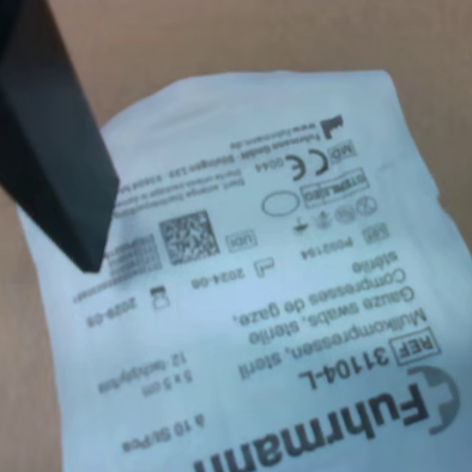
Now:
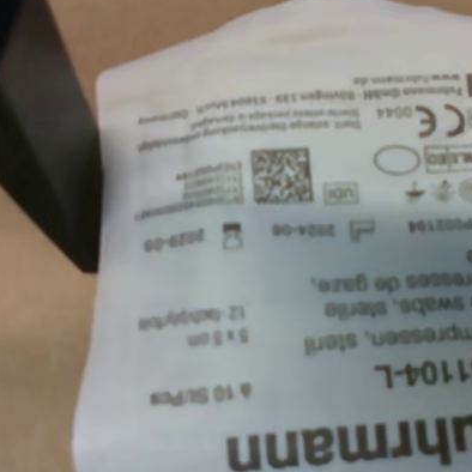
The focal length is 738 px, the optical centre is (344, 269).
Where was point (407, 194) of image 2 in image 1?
[295, 229]
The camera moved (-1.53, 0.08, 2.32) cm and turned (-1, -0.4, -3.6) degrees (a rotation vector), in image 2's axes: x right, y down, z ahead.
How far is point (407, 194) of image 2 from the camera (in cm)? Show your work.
In image 1: (295, 229)
Lens distortion: small
With the camera's turn undone = (295, 229) rotated by (1, 0.4, 3.6) degrees = (303, 213)
Shift in x = 303 - 407 = -104 px
Pixels from centre = 303 - 344 = -41 px
Depth = (focal length * move right - pixels from centre * move ahead) / shift = (738 * (-1.53) - (-41) * 2.32) / (-104) = (-1129.14 - (-95.12)) / (-104) = -1034.02 / (-104) = 9.9 cm
